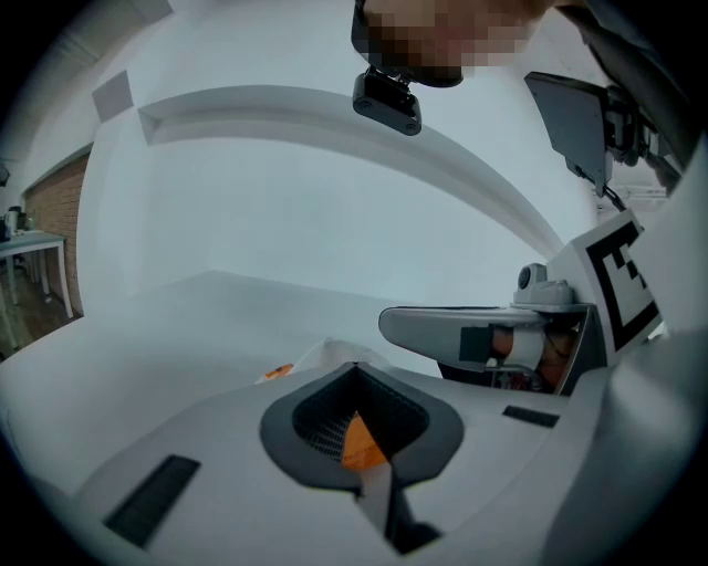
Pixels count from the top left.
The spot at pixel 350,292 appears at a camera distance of 728 millimetres.
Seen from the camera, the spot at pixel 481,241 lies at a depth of 813 millimetres.
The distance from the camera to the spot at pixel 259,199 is 566 millimetres.
